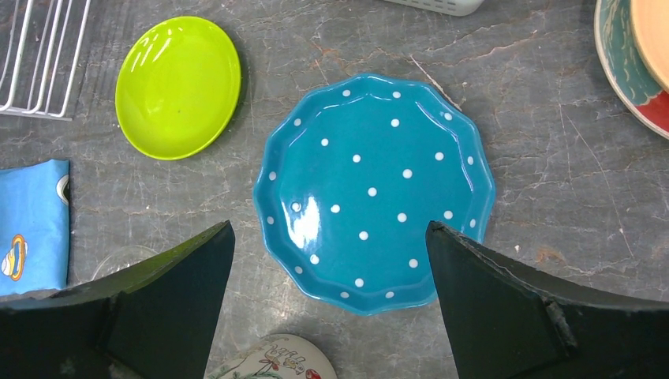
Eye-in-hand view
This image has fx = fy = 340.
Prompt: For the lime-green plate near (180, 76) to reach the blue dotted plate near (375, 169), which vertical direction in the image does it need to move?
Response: down

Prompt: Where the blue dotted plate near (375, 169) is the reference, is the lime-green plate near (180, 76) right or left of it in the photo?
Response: left

